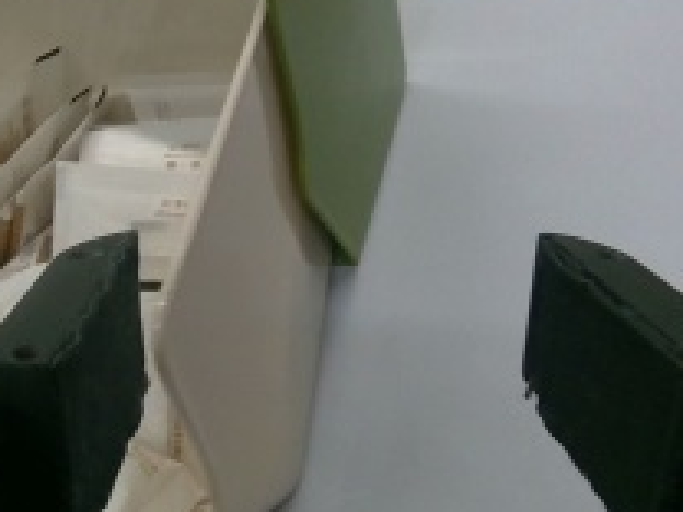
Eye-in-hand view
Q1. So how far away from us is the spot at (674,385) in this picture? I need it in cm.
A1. around 7.3 centimeters

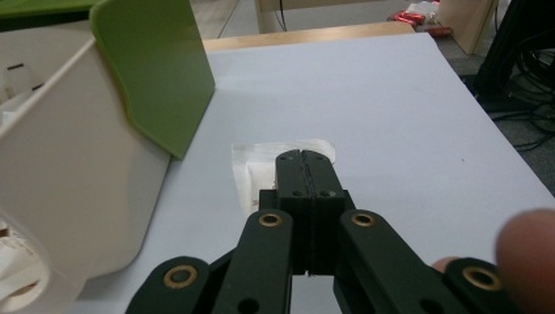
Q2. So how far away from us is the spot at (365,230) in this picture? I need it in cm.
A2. around 6.9 centimeters

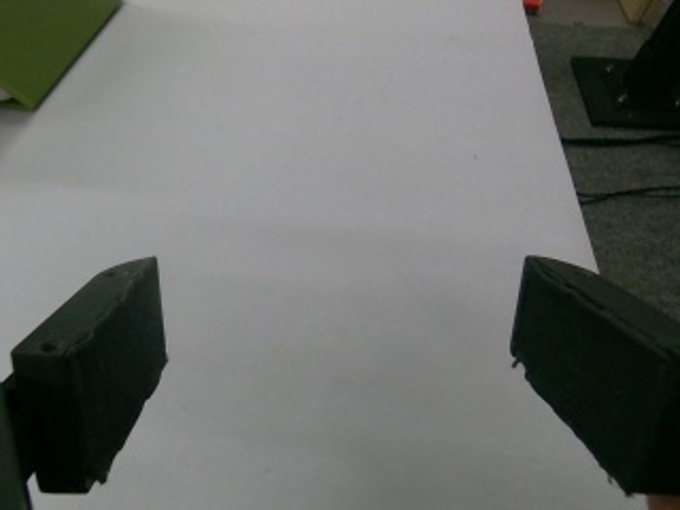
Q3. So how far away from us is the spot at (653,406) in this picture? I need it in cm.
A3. around 6.7 centimeters

